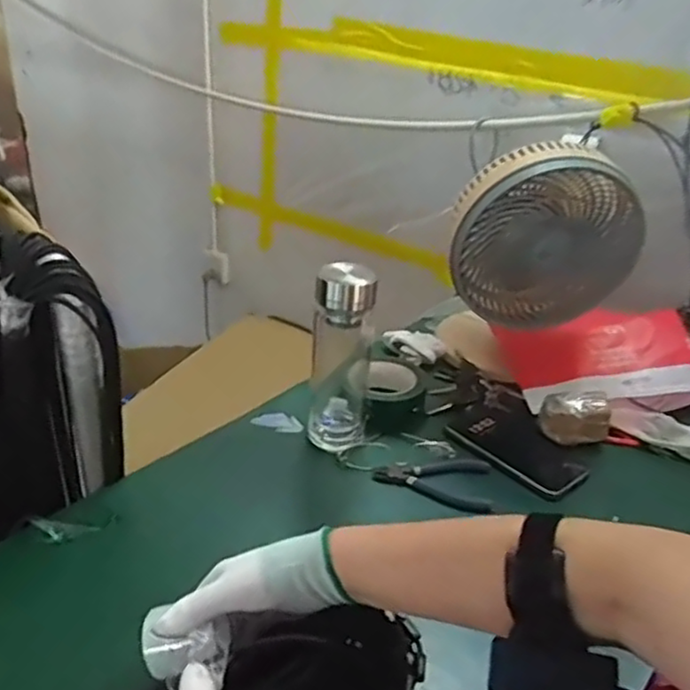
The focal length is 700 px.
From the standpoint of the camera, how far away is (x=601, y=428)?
82.5 cm

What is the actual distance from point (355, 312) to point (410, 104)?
811 mm

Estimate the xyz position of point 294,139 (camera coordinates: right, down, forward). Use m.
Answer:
(-0.110, -0.452, 1.541)

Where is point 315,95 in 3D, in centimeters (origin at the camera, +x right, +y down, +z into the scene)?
(-6.6, -55.5, 155.8)

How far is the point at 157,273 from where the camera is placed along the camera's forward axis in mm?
2025

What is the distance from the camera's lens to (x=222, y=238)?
5.891ft

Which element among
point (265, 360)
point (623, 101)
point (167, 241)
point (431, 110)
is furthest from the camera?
point (167, 241)

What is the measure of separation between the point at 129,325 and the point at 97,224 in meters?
0.317

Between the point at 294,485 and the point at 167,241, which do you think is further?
the point at 167,241

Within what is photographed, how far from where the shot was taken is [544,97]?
1.203 m

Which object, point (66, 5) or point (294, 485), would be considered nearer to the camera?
point (294, 485)

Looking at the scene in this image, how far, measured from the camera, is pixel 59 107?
6.394 feet

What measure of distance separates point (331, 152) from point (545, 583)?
1218mm

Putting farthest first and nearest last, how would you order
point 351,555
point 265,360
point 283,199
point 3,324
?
1. point 283,199
2. point 265,360
3. point 3,324
4. point 351,555

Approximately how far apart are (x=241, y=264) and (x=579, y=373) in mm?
1052

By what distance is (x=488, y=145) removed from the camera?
48.47 inches

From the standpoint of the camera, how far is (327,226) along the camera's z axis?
5.088 ft

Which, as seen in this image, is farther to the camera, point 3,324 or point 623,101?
point 623,101

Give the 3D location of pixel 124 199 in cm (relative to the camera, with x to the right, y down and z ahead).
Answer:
(-61.8, -40.9, 196.4)

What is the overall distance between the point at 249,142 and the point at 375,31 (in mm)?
416

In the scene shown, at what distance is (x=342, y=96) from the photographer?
1.497m

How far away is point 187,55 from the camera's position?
1.670m

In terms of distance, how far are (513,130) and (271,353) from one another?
671 mm
